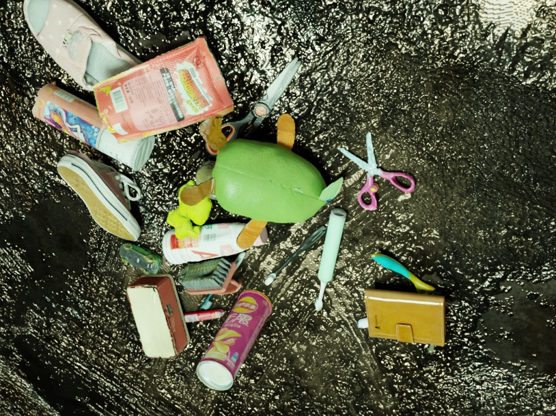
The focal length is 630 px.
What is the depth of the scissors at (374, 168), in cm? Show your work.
Opposite edges: (343, 147), (374, 210)
True span across the line of sight ≈ 11.0 cm
Span in pixels = √((374 - 343)² + (210 - 147)²) = 70 px
Distance from the camera = focal length × true span / span in pixels = 630 × 11.0 / 70 = 99.0 cm
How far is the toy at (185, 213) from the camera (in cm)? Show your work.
Opposite edges: (196, 185), (175, 232)
True span across the line of sight ≈ 9.3 cm
Span in pixels = √((196 - 175)² + (232 - 185)²) = 51 px
Distance from the camera = focal length × true span / span in pixels = 630 × 9.3 / 51 = 114.9 cm
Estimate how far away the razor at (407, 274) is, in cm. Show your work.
Opposite edges: (376, 253), (432, 292)
True span across the line of sight ≈ 11.6 cm
Span in pixels = √((432 - 376)² + (292 - 253)²) = 68 px
Distance from the camera = focal length × true span / span in pixels = 630 × 11.6 / 68 = 107.5 cm
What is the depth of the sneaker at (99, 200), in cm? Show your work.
Opposite edges: (57, 164), (140, 232)
True span across the line of sight ≈ 20.3 cm
Span in pixels = √((140 - 57)² + (232 - 164)²) = 107 px
Distance from the camera = focal length × true span / span in pixels = 630 × 20.3 / 107 = 119.5 cm
